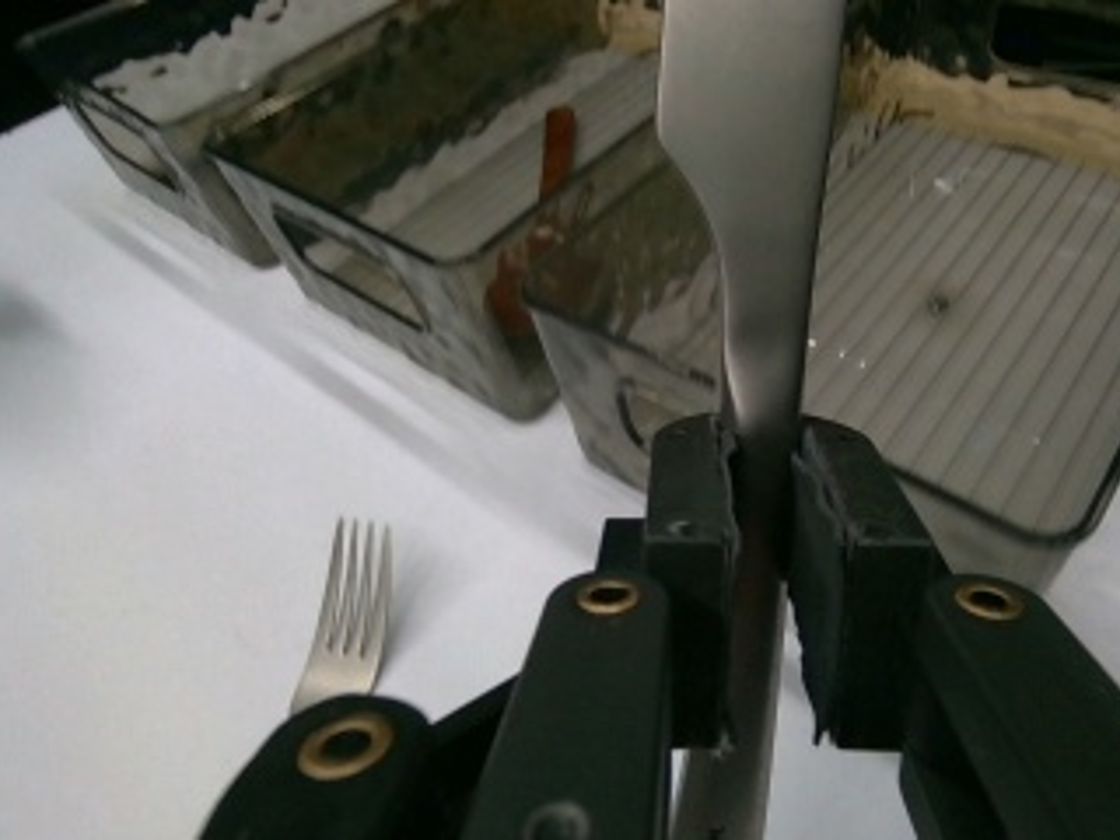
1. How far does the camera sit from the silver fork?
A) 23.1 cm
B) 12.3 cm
A
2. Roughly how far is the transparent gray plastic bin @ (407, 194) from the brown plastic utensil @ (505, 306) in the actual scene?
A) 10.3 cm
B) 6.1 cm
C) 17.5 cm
C
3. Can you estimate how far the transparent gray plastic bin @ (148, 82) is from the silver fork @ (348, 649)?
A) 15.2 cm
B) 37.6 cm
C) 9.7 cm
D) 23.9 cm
B
